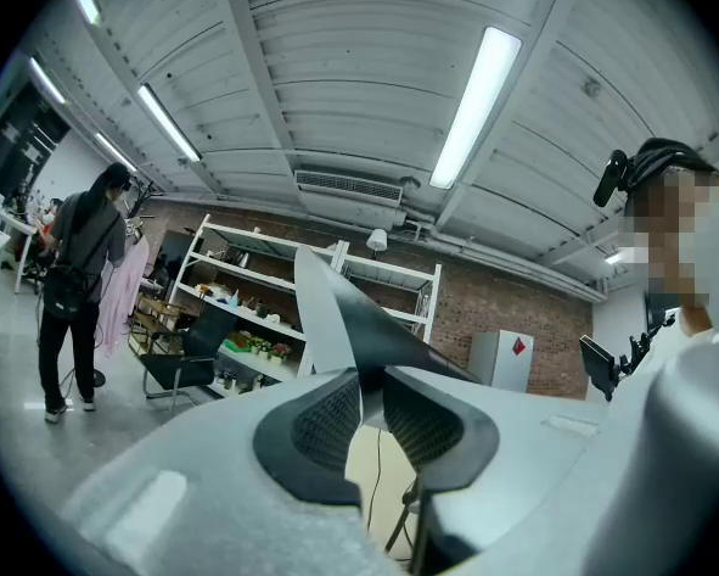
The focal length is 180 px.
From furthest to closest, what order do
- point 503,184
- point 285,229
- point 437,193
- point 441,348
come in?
point 285,229 > point 441,348 > point 437,193 > point 503,184

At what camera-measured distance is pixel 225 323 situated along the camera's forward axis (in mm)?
1415

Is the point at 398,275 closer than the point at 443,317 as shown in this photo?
Yes

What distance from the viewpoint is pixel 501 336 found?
60.97 inches

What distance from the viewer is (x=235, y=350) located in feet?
5.359

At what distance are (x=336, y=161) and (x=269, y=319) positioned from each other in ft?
6.155

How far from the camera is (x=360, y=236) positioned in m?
2.534

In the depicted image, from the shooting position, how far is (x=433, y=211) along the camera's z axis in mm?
2169

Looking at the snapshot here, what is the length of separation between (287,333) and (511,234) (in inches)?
117.82

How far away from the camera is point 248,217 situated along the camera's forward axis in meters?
2.697

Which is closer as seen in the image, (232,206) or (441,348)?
(441,348)

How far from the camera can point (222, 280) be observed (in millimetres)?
2389

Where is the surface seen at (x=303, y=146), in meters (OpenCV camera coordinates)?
(-0.648, -1.590, 1.718)

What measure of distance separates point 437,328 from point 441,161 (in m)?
1.846

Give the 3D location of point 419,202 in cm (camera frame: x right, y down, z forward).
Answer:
(75.0, -107.8, 211.7)

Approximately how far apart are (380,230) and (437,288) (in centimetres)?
81.5

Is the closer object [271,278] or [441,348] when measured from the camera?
[271,278]

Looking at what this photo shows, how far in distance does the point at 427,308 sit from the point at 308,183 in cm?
190.9

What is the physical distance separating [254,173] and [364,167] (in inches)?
69.90

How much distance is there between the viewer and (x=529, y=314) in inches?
84.02

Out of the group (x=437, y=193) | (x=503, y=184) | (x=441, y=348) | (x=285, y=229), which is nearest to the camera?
(x=503, y=184)

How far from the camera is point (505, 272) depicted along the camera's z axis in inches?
90.90

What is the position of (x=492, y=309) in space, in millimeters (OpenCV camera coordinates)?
(1827, 319, 2195)
